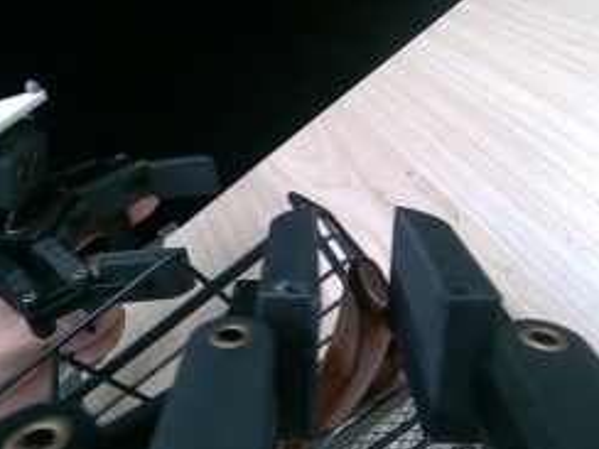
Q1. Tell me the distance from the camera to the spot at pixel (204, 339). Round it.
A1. Estimated at 7 cm.

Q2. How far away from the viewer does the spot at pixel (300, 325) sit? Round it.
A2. It's roughly 8 cm from the lens.

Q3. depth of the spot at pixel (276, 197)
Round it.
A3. Maybe 41 cm.

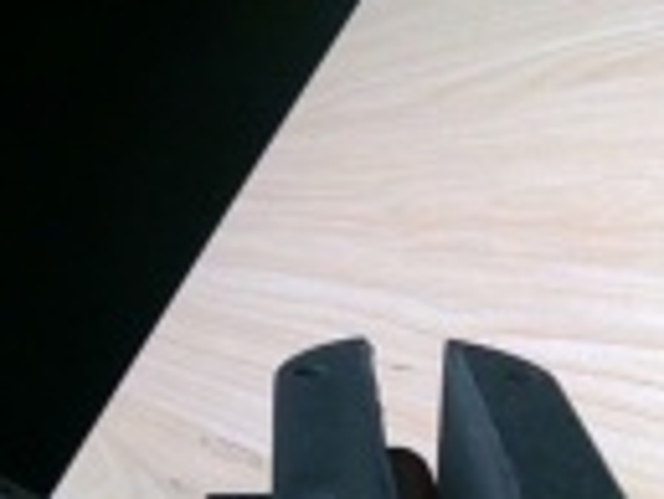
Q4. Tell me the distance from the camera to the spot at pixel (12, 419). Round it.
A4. Estimated at 119 cm.

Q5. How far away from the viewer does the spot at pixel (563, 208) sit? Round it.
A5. It's roughly 43 cm from the lens.

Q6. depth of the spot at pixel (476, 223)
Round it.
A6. Maybe 46 cm.

